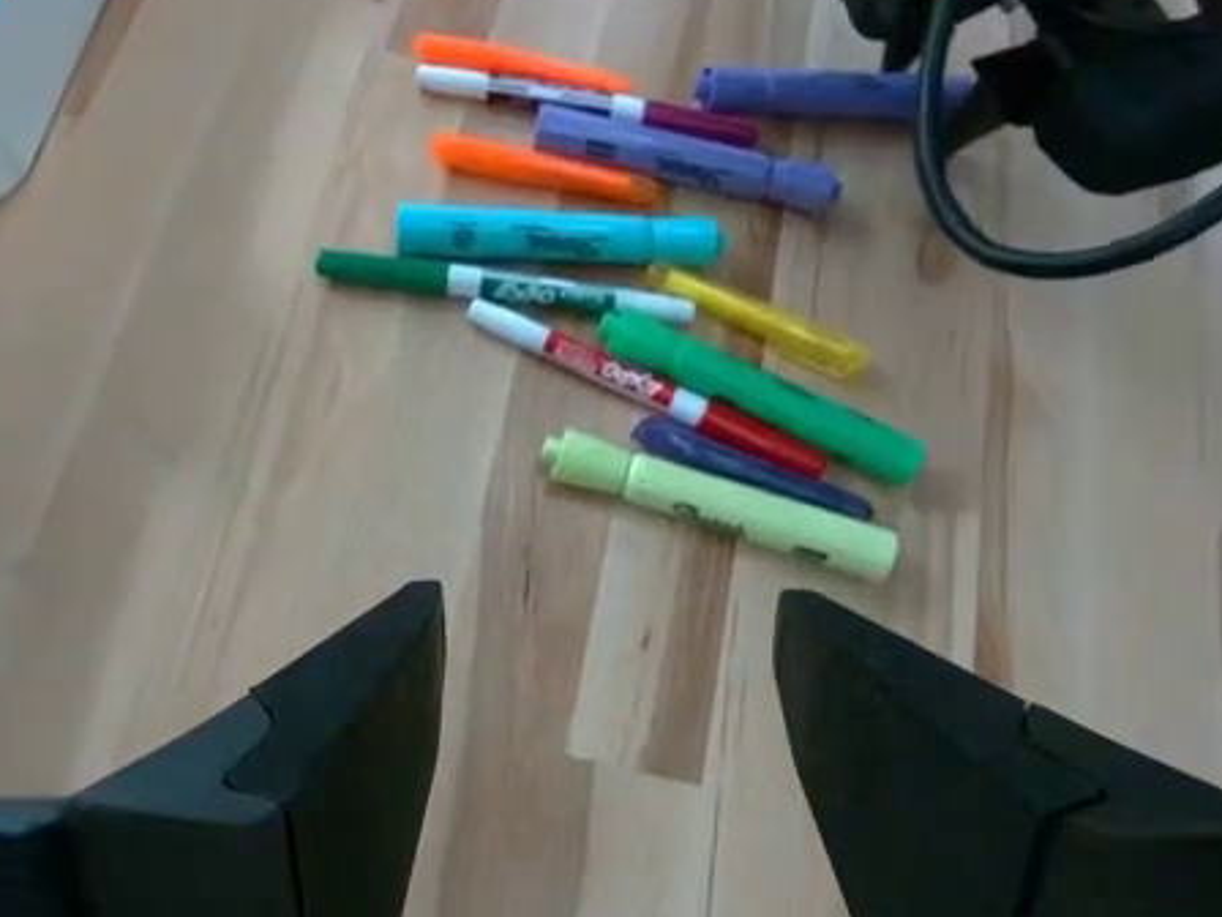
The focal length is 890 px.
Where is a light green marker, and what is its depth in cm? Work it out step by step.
Position in the image: (751, 514)
Endpoints: (543, 448), (897, 560)
Span in the image = √((897 - 543)² + (560 - 448)²) = 371 px
Actual span ≈ 12.4 cm
Depth = focal length × actual span / span in the image = 890 × 12.4 / 371 = 29.7 cm
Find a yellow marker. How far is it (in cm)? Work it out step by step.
Position in the image: (830, 350)
Endpoints: (646, 278), (867, 366)
Span in the image = √((867 - 646)² + (366 - 278)²) = 238 px
Actual span ≈ 8.8 cm
Depth = focal length × actual span / span in the image = 890 × 8.8 / 238 = 32.9 cm
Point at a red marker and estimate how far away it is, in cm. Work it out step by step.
Position in the image: (716, 418)
Endpoints: (473, 306), (824, 471)
Span in the image = √((824 - 473)² + (471 - 306)²) = 388 px
Actual span ≈ 13.6 cm
Depth = focal length × actual span / span in the image = 890 × 13.6 / 388 = 31.2 cm
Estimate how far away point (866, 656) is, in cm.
8.6
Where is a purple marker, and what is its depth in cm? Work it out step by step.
Position in the image: (696, 162)
Endpoints: (535, 127), (839, 194)
Span in the image = √((839 - 535)² + (194 - 127)²) = 311 px
Actual span ≈ 12.0 cm
Depth = focal length × actual span / span in the image = 890 × 12.0 / 311 = 34.3 cm
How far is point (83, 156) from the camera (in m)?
0.323
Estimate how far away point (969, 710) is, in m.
0.074
